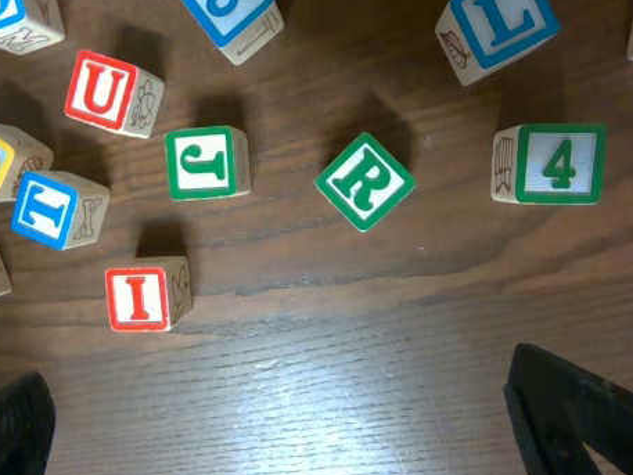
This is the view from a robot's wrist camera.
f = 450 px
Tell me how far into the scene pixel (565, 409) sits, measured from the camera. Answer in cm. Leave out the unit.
8.2
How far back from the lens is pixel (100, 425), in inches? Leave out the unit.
9.4
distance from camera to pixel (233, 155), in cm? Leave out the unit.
18.7
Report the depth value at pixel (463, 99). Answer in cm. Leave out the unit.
20.7
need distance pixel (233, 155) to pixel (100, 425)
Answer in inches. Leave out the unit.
6.8
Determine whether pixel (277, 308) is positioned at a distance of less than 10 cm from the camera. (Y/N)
N
